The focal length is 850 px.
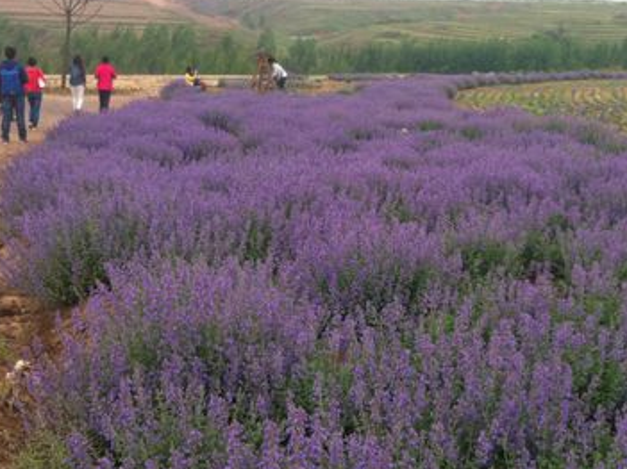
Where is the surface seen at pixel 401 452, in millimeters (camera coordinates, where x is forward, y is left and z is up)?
(2601, -269, -669)

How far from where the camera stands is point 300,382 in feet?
10.9

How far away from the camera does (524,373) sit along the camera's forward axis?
311 centimetres

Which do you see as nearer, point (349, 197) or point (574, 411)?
point (574, 411)

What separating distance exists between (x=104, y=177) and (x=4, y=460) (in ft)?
11.8

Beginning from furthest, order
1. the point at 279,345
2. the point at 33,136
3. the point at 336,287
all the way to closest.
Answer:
the point at 33,136 → the point at 336,287 → the point at 279,345

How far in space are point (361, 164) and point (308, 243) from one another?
2734mm

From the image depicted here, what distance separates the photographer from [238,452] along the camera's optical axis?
8.14 feet

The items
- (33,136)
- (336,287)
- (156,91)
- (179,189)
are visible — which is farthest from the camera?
(156,91)

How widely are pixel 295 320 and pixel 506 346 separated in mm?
868

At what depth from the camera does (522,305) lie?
13.1 ft

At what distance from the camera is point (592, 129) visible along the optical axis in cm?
1134

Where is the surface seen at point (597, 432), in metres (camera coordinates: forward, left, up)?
(2.77, -0.94, -0.66)

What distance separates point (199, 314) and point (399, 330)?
0.98 metres

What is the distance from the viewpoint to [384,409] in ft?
9.97

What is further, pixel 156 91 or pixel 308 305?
pixel 156 91

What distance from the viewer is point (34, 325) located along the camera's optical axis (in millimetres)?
5344

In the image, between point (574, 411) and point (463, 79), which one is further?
point (463, 79)

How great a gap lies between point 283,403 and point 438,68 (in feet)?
160

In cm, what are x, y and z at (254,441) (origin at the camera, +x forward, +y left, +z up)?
(291, 20, -70)

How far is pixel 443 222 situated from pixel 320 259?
1.31m

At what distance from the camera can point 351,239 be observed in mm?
4591

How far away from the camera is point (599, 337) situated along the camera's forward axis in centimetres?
342
